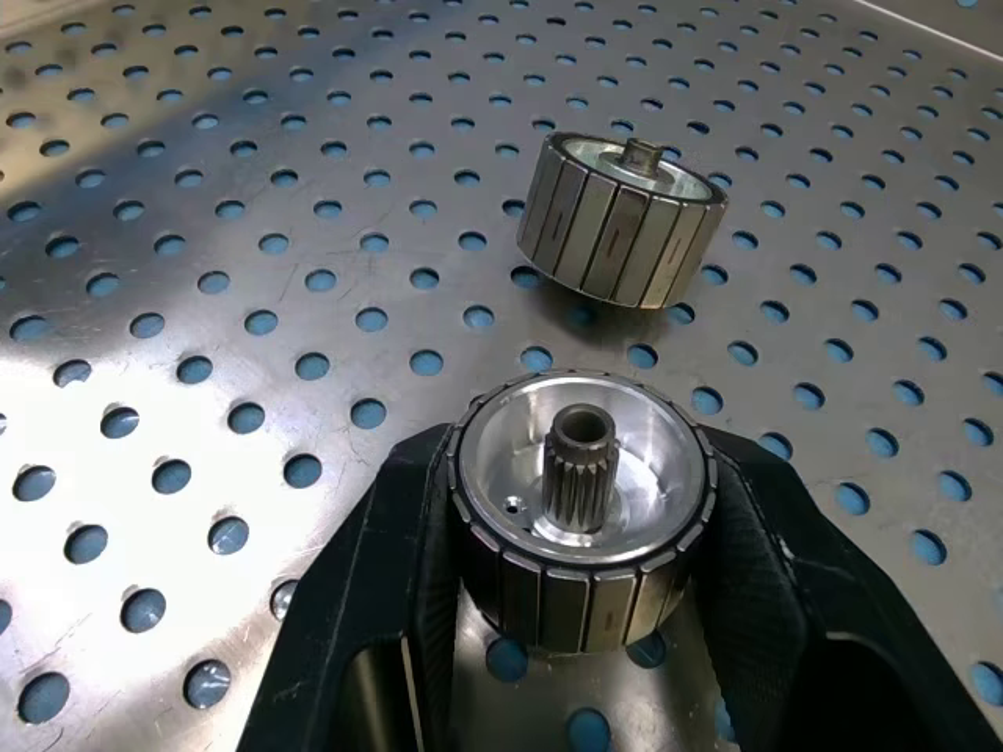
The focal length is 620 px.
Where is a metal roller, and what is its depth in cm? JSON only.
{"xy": [618, 223], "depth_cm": 11.0}
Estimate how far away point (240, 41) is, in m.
0.176
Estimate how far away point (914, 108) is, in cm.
18.4
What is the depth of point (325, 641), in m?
0.059
